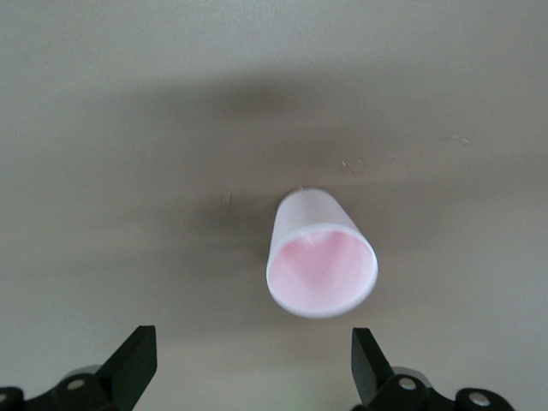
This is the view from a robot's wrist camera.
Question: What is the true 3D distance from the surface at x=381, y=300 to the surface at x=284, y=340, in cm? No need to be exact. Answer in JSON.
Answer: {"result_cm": 12}

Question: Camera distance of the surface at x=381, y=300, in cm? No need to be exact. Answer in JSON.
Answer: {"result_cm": 35}

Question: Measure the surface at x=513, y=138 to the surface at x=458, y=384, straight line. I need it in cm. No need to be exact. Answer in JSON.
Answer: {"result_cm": 33}

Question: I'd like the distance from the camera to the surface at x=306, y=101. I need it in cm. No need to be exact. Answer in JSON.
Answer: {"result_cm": 25}

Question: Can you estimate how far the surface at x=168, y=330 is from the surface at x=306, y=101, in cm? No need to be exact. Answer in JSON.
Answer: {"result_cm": 27}

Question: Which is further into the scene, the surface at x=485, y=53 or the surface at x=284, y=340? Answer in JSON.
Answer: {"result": "surface at x=284, y=340"}

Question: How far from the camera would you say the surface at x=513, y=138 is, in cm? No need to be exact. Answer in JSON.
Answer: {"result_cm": 28}

